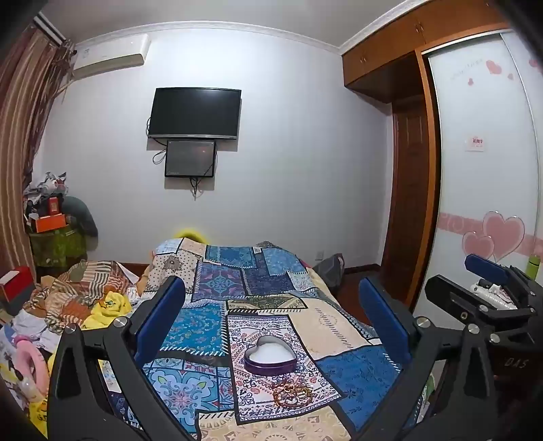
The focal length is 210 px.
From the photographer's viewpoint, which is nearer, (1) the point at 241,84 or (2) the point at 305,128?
(1) the point at 241,84

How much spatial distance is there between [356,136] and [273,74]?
1.050 meters

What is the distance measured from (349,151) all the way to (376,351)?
1952mm

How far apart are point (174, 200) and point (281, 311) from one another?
136.6 centimetres

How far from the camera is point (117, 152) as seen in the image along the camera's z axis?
4.397 feet

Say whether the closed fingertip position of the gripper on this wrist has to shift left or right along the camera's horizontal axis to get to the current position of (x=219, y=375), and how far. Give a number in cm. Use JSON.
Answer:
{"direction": "left", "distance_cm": 10.1}

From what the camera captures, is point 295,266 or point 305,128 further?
point 305,128

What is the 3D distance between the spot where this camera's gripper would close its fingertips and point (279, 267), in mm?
889

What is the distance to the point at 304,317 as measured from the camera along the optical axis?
1.795 ft

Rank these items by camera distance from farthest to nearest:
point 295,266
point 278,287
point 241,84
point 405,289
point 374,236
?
point 374,236
point 405,289
point 241,84
point 295,266
point 278,287

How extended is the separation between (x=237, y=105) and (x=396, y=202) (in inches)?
74.76

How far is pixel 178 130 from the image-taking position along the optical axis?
1.410 meters

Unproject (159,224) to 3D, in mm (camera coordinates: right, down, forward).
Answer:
(-936, 49, 1558)

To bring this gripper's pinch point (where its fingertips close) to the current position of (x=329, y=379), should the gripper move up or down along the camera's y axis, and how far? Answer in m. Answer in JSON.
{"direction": "down", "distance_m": 0.262}

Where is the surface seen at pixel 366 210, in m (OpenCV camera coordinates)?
(1.038, -0.093, 2.140)

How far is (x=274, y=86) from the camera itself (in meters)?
1.635

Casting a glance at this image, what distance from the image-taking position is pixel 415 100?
157.5 centimetres

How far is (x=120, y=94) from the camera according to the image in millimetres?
1238

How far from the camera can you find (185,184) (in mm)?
1575

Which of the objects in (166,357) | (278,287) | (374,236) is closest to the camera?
(166,357)

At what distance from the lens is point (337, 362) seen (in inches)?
13.57

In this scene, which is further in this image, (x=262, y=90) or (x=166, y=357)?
(x=262, y=90)

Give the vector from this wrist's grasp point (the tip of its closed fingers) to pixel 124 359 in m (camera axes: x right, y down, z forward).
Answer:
(-0.051, 0.014, -0.085)

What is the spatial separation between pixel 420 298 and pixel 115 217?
243.5cm

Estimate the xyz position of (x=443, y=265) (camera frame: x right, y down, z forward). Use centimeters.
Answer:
(105.1, 28.8, 93.2)

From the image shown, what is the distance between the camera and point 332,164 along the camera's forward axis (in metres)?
1.924

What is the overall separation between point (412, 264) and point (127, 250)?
2.706 metres
